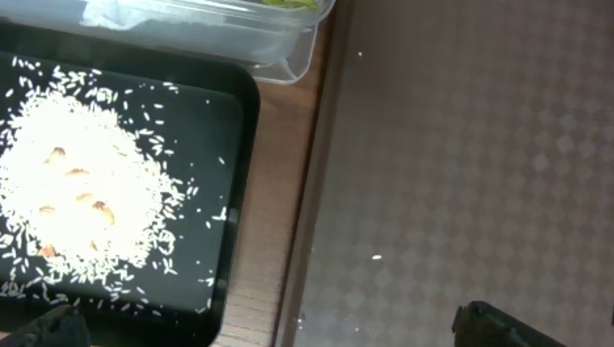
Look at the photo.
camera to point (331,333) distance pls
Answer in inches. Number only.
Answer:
12.0
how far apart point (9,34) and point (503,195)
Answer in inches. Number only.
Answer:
14.6
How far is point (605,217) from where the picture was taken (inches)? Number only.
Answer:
13.5
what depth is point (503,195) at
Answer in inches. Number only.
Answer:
13.1
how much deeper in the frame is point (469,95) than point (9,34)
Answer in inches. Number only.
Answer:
2.6
